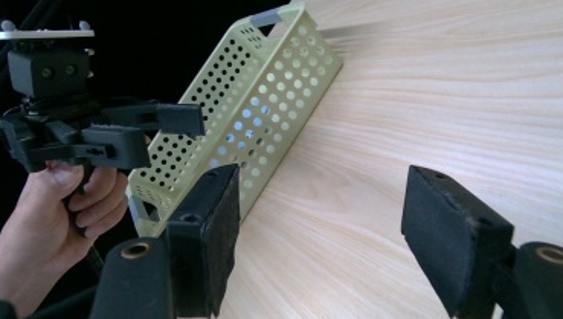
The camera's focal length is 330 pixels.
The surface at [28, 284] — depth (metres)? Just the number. 0.274
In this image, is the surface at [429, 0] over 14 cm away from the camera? yes
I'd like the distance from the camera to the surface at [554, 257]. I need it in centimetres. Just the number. 6.2
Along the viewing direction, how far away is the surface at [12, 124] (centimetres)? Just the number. 21.0
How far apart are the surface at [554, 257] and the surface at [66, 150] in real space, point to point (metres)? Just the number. 0.224
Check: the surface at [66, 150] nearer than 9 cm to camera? no
